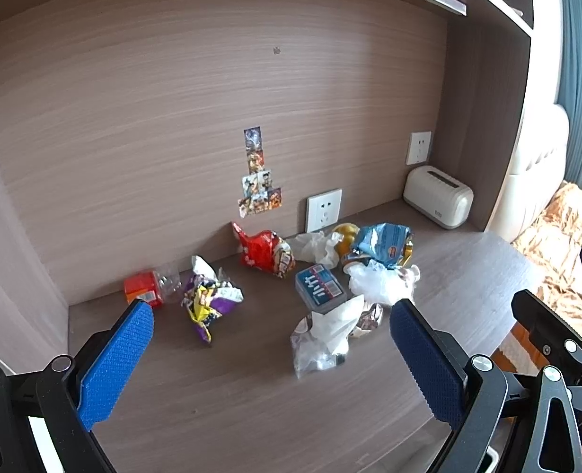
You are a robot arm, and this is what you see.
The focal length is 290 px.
depth reading for the orange can @ <141, 288> ... 0.417 m
true distance the purple-and-yellow wrapper @ <209, 298> to the blue chip bag @ <384, 241> ... 0.295 m
the blue card @ <320, 288> depth beyond the white plastic wad @ <379, 284> ... 0.063 m
